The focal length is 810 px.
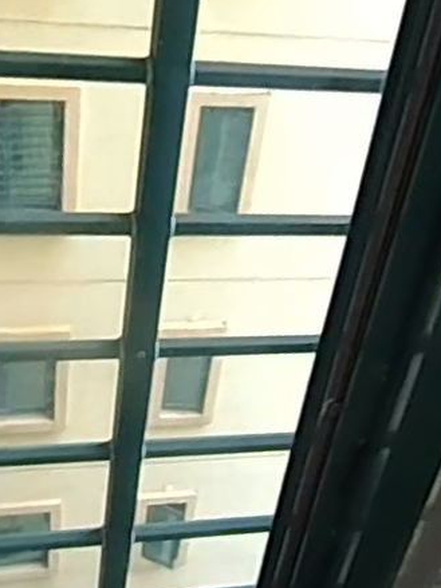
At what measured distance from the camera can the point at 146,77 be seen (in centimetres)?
53.6

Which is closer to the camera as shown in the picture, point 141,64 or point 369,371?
point 141,64

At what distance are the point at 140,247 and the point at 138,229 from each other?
0.01 meters

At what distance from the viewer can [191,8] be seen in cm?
51.4

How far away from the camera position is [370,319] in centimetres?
58.8

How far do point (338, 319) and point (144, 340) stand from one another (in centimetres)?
15.4

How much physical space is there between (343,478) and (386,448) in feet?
0.17

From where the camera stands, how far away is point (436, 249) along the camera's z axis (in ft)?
1.75

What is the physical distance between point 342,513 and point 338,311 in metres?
0.18

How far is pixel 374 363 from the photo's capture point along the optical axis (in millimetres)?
593

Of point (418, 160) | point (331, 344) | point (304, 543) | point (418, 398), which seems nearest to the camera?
point (418, 160)

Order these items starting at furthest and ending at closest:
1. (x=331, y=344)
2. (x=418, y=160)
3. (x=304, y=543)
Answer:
(x=304, y=543) > (x=331, y=344) > (x=418, y=160)

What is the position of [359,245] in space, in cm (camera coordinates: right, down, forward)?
(10.0, -3.4, 59.7)

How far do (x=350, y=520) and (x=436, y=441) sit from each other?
0.12 m

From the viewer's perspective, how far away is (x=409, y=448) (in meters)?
0.62

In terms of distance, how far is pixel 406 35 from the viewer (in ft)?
1.71

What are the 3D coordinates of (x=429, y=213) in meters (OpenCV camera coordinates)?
(0.132, -0.051, 0.531)

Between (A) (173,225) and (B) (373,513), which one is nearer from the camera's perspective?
(A) (173,225)

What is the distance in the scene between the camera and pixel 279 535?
0.75 metres

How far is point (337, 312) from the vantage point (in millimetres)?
630

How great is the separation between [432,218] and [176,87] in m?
0.19

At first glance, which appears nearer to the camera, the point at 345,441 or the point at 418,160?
the point at 418,160

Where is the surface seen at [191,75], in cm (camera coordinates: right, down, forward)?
(-2.0, -14.3, 53.9)
